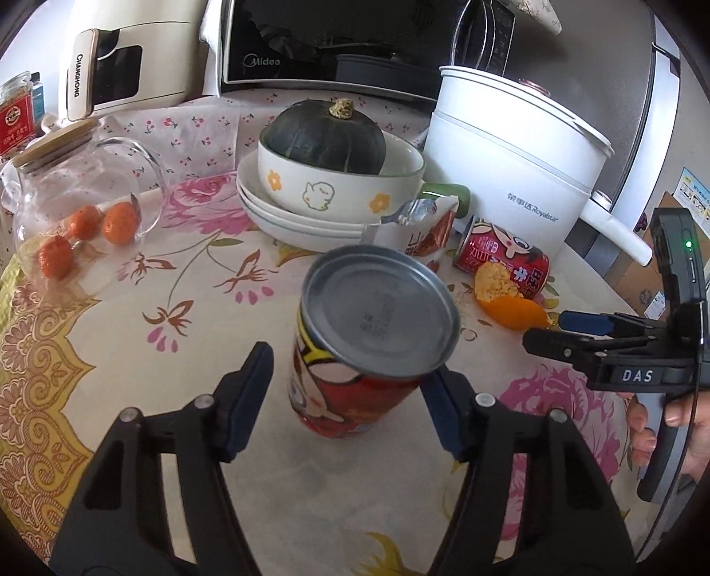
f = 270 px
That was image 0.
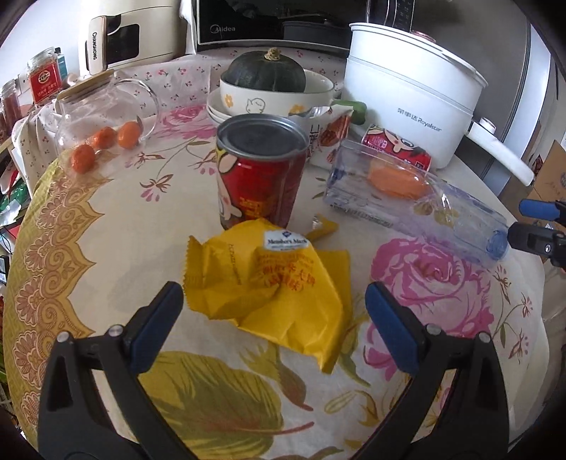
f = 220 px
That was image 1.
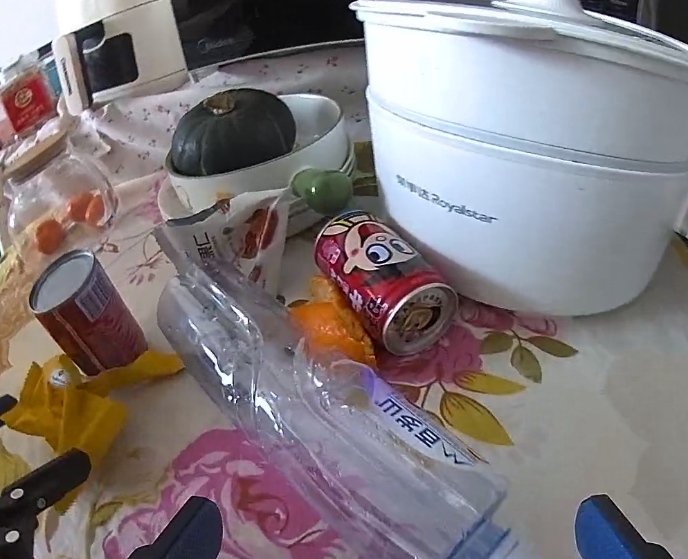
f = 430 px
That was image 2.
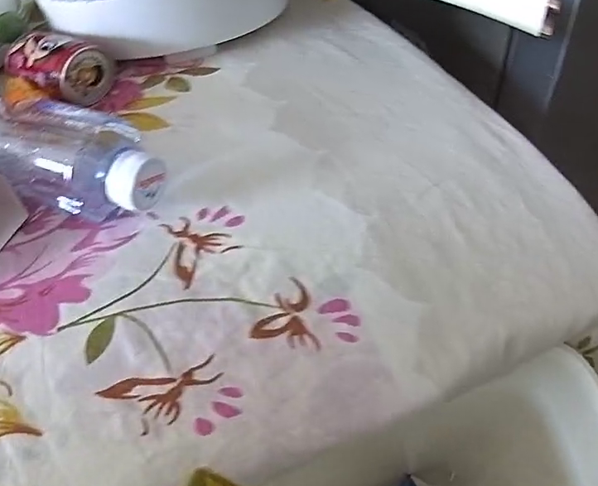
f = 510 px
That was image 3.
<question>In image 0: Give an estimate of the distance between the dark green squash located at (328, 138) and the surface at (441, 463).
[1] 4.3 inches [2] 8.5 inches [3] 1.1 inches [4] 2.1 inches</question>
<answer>2</answer>
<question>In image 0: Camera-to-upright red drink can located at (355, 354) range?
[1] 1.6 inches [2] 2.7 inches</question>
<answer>2</answer>
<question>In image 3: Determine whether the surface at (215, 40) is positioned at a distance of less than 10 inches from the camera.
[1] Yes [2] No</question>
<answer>2</answer>
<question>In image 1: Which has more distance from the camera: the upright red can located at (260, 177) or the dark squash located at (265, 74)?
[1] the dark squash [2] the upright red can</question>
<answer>1</answer>
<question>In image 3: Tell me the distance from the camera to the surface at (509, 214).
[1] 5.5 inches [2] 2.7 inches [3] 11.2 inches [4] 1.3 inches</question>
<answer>3</answer>
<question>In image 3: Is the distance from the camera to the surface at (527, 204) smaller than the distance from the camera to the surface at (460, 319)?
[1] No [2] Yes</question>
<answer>1</answer>
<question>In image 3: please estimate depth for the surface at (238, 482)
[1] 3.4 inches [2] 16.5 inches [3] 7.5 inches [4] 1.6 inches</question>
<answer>3</answer>
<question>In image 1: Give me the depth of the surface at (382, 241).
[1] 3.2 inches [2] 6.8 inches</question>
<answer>2</answer>
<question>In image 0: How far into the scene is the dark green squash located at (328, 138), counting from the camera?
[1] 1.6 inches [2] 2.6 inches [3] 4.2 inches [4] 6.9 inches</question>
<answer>4</answer>
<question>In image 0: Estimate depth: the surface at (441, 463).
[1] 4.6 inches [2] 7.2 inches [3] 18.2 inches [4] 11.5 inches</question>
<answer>1</answer>
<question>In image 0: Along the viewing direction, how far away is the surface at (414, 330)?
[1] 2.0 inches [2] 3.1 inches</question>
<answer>2</answer>
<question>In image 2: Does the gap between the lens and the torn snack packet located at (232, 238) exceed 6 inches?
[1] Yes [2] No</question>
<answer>1</answer>
